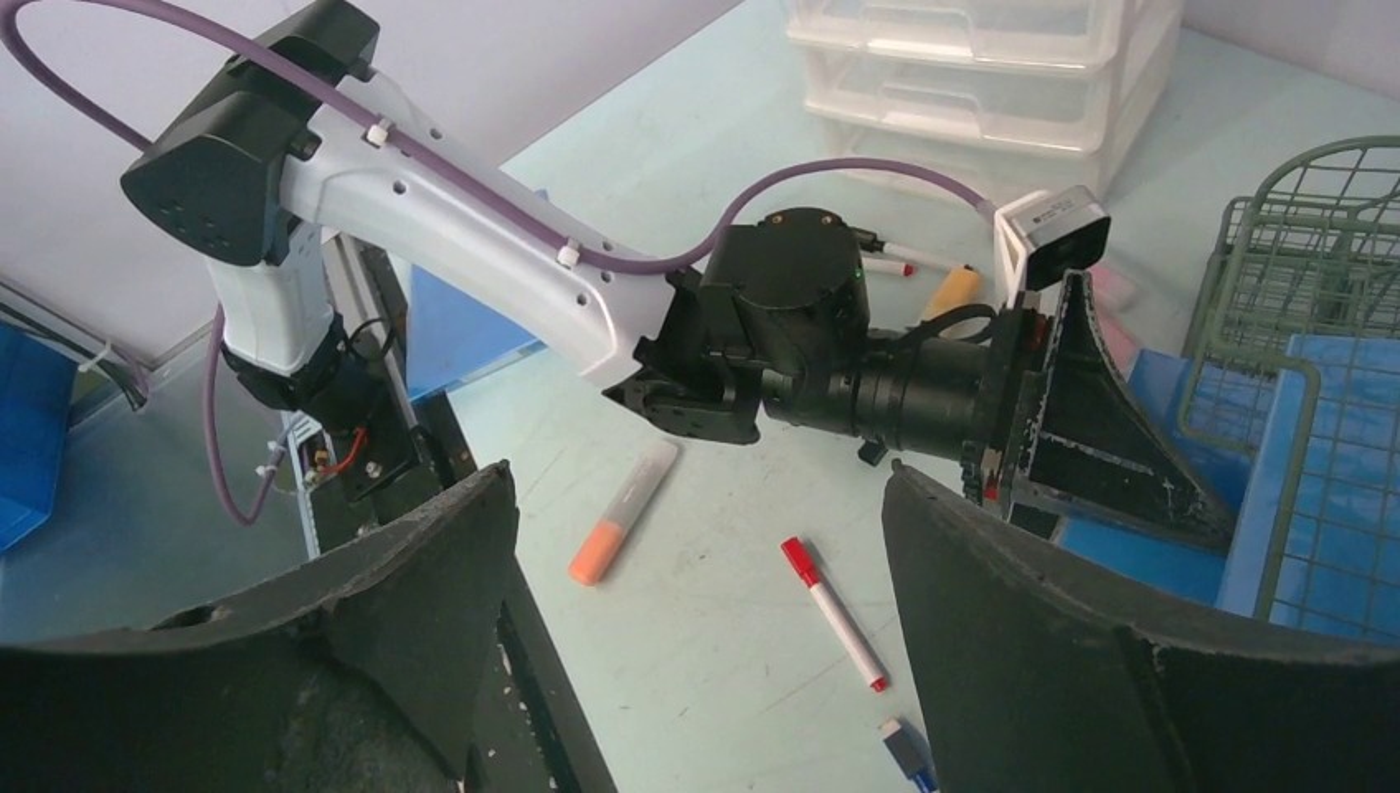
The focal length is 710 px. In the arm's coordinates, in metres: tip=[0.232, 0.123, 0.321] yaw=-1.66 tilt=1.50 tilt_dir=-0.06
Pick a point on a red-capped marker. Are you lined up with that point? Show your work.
Red-capped marker: pixel (794, 549)
Going straight down, the gripper lands at: (877, 728)
Gap right in the picture ≈ -0.038 m
Gap up in the picture ≈ 0.105 m
Picture right, in the arm's axes = (cos(yaw), sin(yaw)) = (cos(-1.66), sin(-1.66)) = (-0.089, -0.996)
Picture up, in the arm's axes = (-sin(yaw), cos(yaw)) = (0.996, -0.089)
Move = gap right · picture right + gap up · picture up = -0.038 · (-0.089, -0.996) + 0.105 · (0.996, -0.089) = (0.108, 0.029) m
Goal = tip + move = (0.232, 0.123) + (0.108, 0.029) = (0.340, 0.152) m
Length of the move = √(0.108² + 0.029²) = 0.112 m
Lined up (within 0.02 m)? 0.112 ≥ 0.02, so no
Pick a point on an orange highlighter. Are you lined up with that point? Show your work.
Orange highlighter: pixel (590, 562)
Going straight down, the gripper lands at: (877, 728)
Gap right in the picture ≈ -0.180 m
Gap up in the picture ≈ 0.112 m
Picture right, in the arm's axes = (cos(yaw), sin(yaw)) = (cos(-1.66), sin(-1.66)) = (-0.089, -0.996)
Picture up, in the arm's axes = (-sin(yaw), cos(yaw)) = (0.996, -0.089)
Move = gap right · picture right + gap up · picture up = -0.180 · (-0.089, -0.996) + 0.112 · (0.996, -0.089) = (0.128, 0.169) m
Goal = tip + move = (0.232, 0.123) + (0.128, 0.169) = (0.360, 0.292) m
Length of the move = √(0.128² + 0.169²) = 0.212 m
Lined up (within 0.02 m)? 0.212 ≥ 0.02, so no
